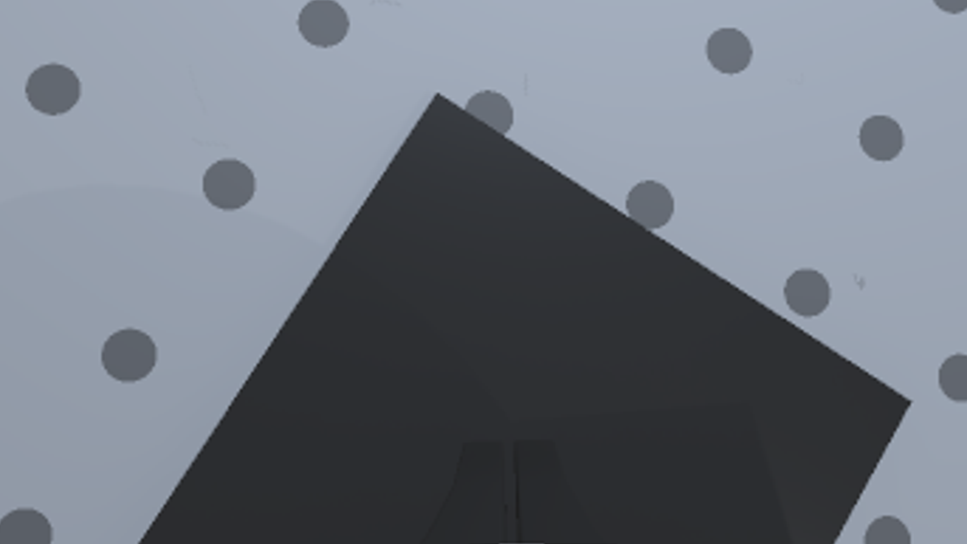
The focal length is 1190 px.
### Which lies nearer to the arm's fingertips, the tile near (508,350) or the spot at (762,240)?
The tile near (508,350)

